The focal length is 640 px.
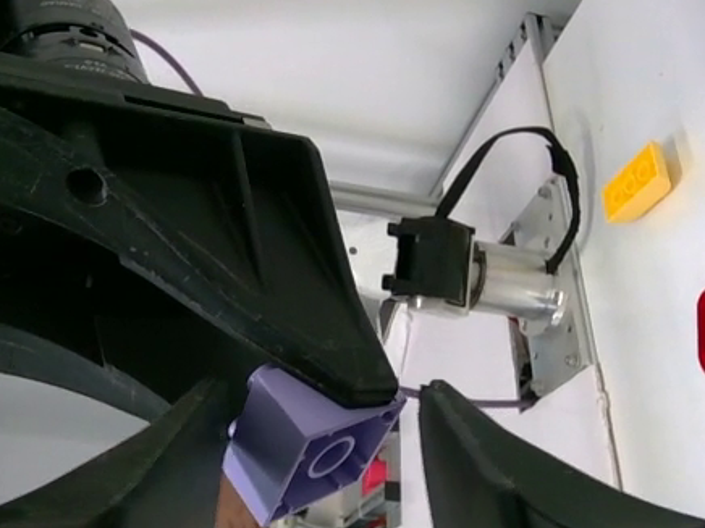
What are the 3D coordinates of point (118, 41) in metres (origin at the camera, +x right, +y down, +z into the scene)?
(-0.081, -0.077, 0.220)

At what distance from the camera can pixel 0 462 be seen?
1788 millimetres

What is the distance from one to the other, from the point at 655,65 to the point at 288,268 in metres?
0.463

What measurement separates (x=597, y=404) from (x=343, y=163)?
2.046ft

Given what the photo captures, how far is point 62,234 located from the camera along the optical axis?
0.567 feet

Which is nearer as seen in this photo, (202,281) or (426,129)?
(202,281)

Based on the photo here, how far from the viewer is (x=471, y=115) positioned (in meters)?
0.918

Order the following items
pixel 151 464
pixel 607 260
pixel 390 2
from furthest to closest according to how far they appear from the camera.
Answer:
pixel 390 2, pixel 607 260, pixel 151 464

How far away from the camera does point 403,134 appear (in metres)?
0.960

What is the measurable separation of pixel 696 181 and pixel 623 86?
14.3 cm

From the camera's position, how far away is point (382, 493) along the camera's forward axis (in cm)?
96.2

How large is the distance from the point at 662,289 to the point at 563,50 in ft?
1.032

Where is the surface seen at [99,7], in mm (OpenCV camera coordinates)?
(-93, -94, 233)

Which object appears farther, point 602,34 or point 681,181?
point 602,34

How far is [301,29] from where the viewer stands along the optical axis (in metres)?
0.806

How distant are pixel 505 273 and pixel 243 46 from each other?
476mm

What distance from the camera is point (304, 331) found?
13.9 cm

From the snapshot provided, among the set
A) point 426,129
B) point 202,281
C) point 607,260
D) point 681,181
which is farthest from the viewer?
point 426,129

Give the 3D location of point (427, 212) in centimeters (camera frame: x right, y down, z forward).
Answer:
(12.1, -8.3, 104.5)

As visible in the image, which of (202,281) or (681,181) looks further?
(681,181)

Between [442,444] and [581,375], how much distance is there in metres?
0.461

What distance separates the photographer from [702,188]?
0.438 m

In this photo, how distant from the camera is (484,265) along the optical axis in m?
0.573
